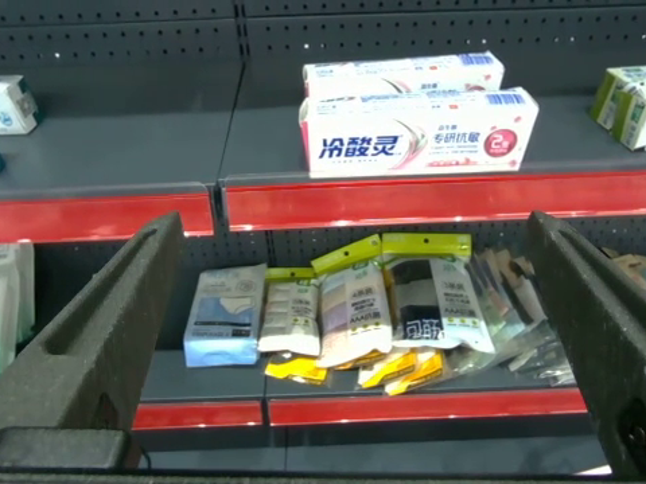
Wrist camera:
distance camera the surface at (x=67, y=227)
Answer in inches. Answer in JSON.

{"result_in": 15.0}

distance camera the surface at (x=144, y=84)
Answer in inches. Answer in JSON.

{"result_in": 21.7}

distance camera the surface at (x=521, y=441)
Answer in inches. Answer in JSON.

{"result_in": 37.7}

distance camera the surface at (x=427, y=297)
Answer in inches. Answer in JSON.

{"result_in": 27.6}

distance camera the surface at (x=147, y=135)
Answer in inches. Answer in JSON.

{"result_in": 17.8}

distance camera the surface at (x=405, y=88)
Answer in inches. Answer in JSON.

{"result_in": 16.1}

